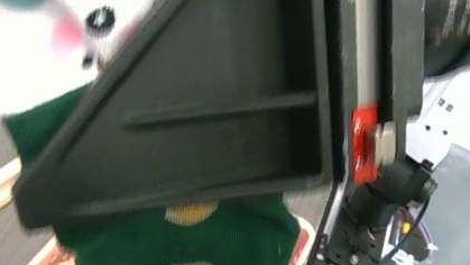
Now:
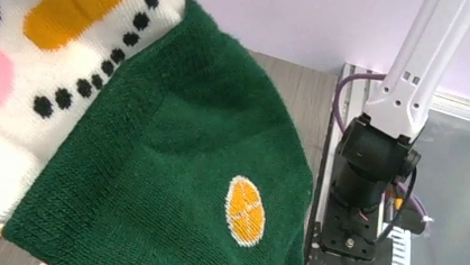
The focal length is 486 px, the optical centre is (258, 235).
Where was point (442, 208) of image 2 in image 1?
[447, 238]
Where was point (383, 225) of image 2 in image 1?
[388, 246]
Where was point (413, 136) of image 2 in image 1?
[435, 162]
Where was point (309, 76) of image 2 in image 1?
hidden
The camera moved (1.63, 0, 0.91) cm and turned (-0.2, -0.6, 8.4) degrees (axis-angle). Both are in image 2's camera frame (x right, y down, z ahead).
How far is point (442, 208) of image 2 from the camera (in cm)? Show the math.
Match in image 1: (447, 238)
Lens distortion: small
Without the rotation = (447, 238) rotated by (0.2, 0.6, -8.4) degrees = (451, 208)
Parallax in x = 451 - 442 = 9 px, too small to triangulate
Depth by eye ≈ 68.2 cm
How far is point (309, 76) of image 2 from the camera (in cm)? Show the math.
Match in image 1: hidden, so can't triangulate
Depth by eye ≈ 80.9 cm
